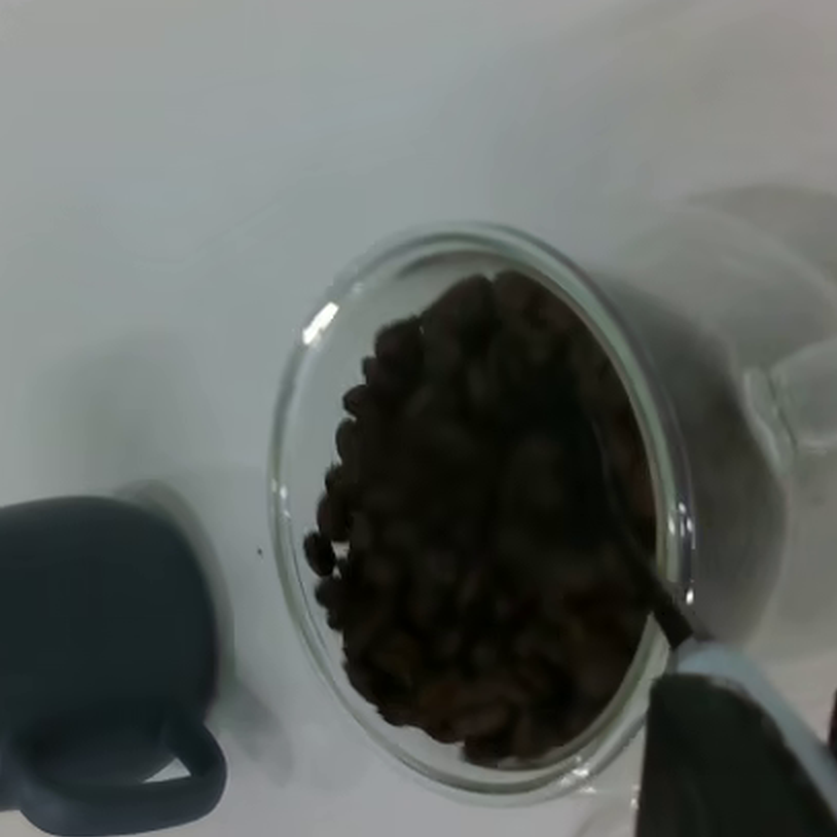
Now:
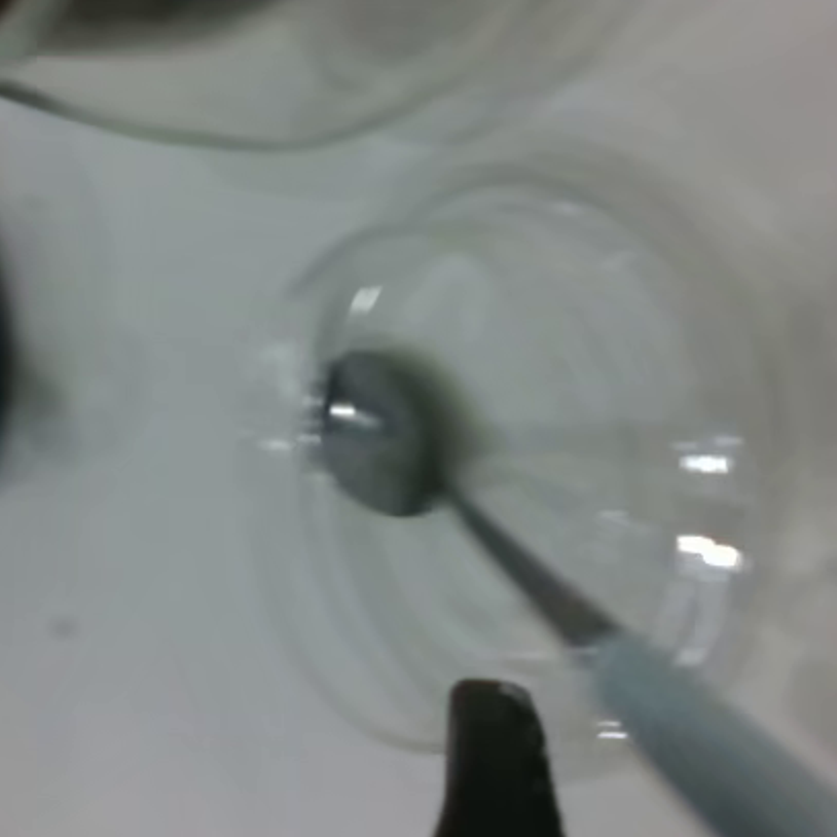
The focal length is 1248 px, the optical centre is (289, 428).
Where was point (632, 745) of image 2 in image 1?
out of view
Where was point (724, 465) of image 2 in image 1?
out of view
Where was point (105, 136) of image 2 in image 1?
hidden
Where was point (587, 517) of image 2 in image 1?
out of view
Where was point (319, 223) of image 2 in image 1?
hidden
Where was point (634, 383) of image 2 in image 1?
out of view
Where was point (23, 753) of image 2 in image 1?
out of view
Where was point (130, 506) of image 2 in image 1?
out of view
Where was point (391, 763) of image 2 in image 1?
out of view
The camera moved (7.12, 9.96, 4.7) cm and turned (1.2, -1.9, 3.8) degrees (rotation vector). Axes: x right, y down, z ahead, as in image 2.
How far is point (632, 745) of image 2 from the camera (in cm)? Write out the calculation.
Same point in image 1: out of view, so can't triangulate
Estimated depth ≈ 17.7 cm
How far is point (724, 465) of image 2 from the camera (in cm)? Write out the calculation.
Same point in image 1: out of view, so can't triangulate
Estimated depth ≈ 16.2 cm
